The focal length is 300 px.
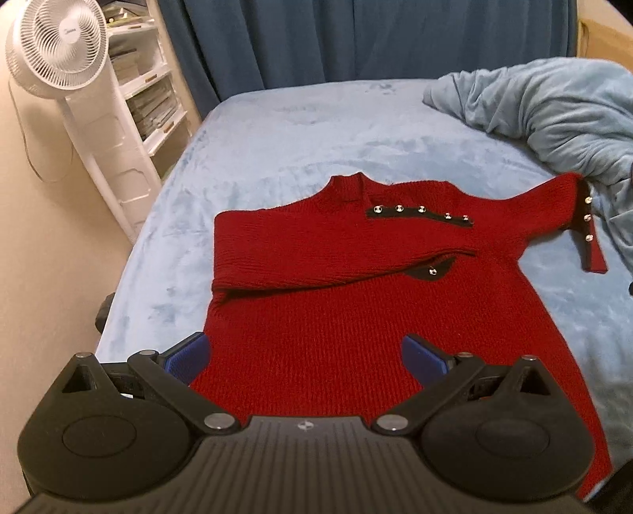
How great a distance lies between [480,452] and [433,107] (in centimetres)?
106.3

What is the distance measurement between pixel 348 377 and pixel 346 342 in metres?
0.044

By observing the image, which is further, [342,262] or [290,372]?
[342,262]

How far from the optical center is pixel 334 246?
410 millimetres

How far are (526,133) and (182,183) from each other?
928 millimetres

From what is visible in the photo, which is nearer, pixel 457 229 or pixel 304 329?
pixel 304 329

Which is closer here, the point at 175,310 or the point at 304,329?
the point at 304,329

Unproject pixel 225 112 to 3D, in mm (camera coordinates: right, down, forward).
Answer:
(-320, -590, 1003)

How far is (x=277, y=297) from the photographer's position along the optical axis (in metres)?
0.388

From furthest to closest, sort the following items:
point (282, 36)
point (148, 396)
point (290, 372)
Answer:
point (282, 36) → point (290, 372) → point (148, 396)

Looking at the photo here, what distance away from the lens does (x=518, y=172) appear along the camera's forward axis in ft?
1.784

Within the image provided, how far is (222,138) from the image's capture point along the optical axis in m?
0.824

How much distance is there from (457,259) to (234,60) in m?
1.186

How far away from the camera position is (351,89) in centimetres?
101.6

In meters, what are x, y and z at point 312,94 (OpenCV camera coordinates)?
(0.020, -0.665, 1.014)

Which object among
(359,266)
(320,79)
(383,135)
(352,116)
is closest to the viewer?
(359,266)

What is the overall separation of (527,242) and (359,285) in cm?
30.7

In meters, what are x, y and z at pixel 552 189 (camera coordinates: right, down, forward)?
(0.445, -0.137, 0.382)

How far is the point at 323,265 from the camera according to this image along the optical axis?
396 mm

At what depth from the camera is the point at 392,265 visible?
38.8 cm

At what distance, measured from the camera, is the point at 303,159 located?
2.187ft

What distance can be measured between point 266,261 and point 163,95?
109.0cm

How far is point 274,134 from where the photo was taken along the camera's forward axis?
0.793m
